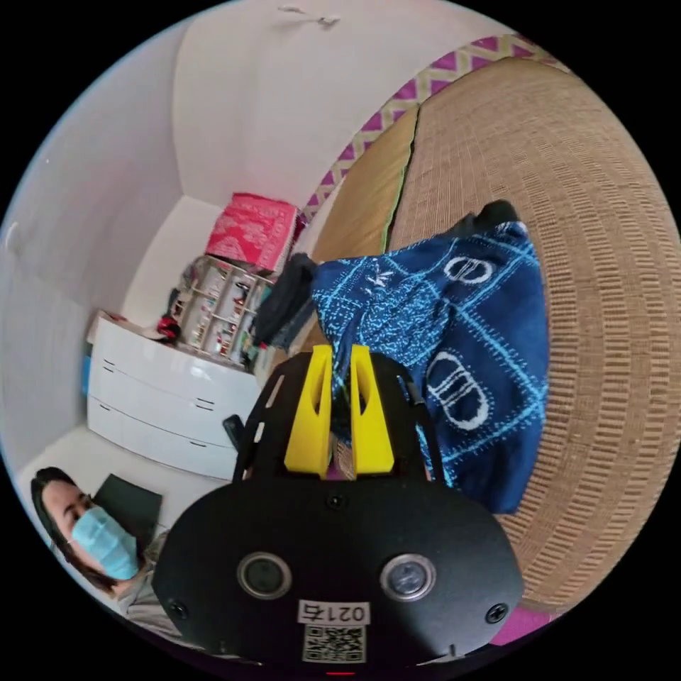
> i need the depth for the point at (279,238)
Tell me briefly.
Close to 7.0ft.
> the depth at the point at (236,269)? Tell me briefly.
7.2ft from the camera.
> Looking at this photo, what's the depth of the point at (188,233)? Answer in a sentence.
The point at (188,233) sits about 6.6ft away.
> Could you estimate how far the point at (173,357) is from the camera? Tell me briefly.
Estimated at 5.2ft.
